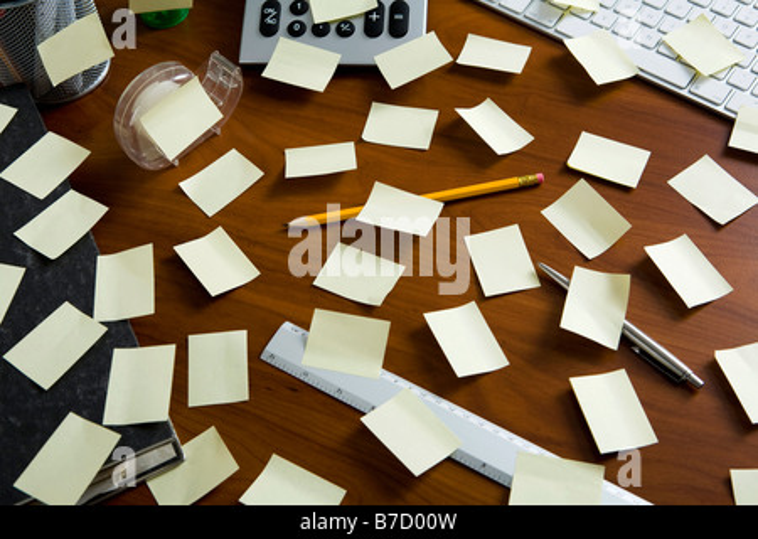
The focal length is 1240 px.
How much jaw opening does the blank sticky note @ [68, 462] require?
roughly 4.0 cm
which is nearer, the clear plastic ruler or the green plastic object
the clear plastic ruler
The yellow pencil — how long is it?
roughly 18.3 cm
For this image, determine the depth of the silver pen.
roughly 81.9 cm
